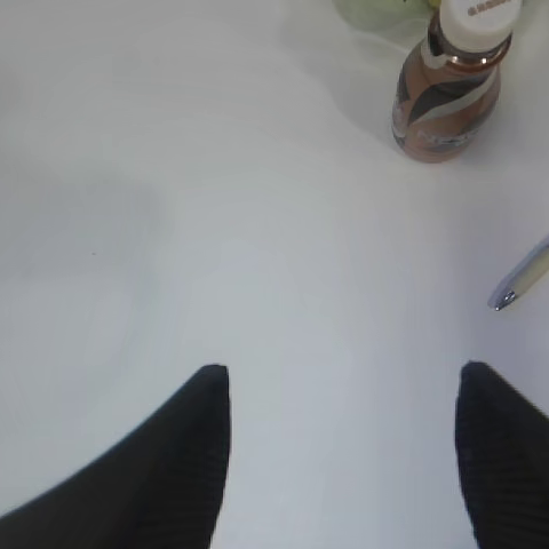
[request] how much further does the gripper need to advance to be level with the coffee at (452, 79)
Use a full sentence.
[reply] The axial distance from the jaws to the coffee at (452, 79) is 17.9 cm.
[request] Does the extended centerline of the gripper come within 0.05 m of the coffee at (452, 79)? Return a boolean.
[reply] False
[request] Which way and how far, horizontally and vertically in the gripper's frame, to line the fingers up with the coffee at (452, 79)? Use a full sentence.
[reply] It's 5.3 cm to the right and 5.5 cm up in the gripper's frame.
